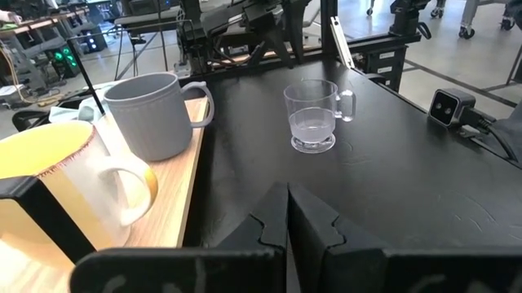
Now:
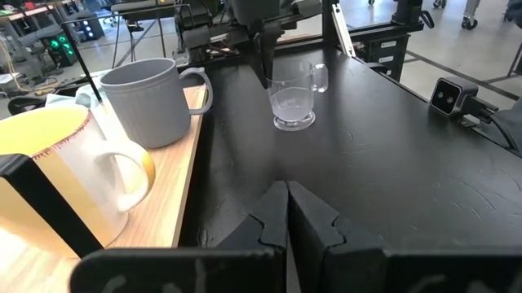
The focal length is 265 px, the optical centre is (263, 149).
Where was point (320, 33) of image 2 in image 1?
[319, 45]
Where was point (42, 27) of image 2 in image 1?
[46, 39]
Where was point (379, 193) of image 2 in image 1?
[380, 205]
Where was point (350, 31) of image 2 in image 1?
[349, 42]
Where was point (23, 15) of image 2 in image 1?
[28, 28]
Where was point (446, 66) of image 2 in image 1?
[445, 74]
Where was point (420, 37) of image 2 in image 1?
[418, 46]
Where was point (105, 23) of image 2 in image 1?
[108, 35]
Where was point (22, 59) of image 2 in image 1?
[26, 70]
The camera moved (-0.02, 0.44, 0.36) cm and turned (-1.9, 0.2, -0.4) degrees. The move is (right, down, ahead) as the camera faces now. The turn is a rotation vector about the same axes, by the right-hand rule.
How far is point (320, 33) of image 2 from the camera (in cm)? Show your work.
Same point in image 1: (319, 45)
Lens distortion: small
With the camera's turn undone = (319, 45) rotated by (1.9, -0.2, 0.4) degrees = (320, 35)
Parallax in y = 35 − 33 = 2 px, too small to triangulate
Depth ≈ 76.2 cm
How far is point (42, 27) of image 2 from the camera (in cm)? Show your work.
Same point in image 1: (46, 39)
Lens distortion: small
With the camera's turn undone = (46, 39) rotated by (1.9, -0.2, 0.4) degrees = (42, 27)
Parallax in x = 42 − 42 = 0 px, too small to triangulate
Depth ≈ 355.4 cm
